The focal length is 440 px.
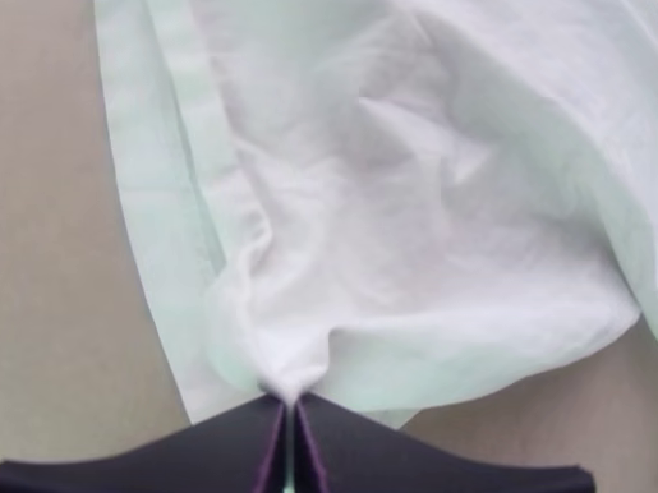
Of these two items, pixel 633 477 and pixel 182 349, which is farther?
pixel 633 477

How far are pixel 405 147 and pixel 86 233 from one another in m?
0.137

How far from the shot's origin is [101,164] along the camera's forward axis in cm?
15.3

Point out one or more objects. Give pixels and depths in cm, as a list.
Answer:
- t-shirt (470, 226): 20.0 cm

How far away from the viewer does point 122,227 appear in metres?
0.153

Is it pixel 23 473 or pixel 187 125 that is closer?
pixel 23 473

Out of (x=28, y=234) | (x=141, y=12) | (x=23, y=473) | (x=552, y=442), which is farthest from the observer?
(x=552, y=442)

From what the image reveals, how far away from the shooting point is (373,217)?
0.600 feet

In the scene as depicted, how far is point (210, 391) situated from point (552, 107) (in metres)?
0.223

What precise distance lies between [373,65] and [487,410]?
17.1cm

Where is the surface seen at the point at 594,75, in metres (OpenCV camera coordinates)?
(0.193, -0.126, 0.259)

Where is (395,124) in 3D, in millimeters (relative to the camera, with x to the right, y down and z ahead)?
(30, -54, 189)

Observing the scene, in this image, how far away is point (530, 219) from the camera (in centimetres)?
21.3

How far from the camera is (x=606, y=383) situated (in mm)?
232

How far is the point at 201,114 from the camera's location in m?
0.164

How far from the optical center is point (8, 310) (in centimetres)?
13.4

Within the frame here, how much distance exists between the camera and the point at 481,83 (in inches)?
8.24

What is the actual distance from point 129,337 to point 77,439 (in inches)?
1.84
